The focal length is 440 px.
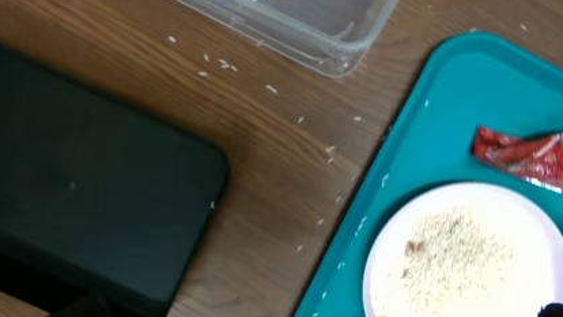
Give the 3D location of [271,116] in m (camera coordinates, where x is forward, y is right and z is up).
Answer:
(0.401, -0.008, 0.038)

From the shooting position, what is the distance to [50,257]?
41.8 cm

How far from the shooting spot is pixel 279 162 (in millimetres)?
402

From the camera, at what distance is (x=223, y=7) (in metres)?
0.389

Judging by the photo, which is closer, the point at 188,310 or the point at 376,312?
the point at 376,312

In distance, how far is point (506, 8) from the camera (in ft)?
1.252

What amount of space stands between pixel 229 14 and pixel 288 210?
18.1 centimetres

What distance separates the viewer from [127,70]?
16.16 inches

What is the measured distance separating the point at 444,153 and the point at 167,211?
25.4 centimetres

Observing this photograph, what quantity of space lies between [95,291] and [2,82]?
20.4cm

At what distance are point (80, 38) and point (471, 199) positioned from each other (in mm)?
375

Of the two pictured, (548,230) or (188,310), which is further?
(188,310)

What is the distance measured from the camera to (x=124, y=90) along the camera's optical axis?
41.1cm

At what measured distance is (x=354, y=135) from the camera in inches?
15.58

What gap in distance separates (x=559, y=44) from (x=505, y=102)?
0.075 metres

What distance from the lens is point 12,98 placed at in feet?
1.363

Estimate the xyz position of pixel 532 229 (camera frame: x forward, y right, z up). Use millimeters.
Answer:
(367, 220, -62)

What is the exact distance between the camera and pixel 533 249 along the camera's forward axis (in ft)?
1.216

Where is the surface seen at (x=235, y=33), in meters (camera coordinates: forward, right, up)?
(0.402, -0.040, 0.111)

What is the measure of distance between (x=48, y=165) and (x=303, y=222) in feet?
0.769
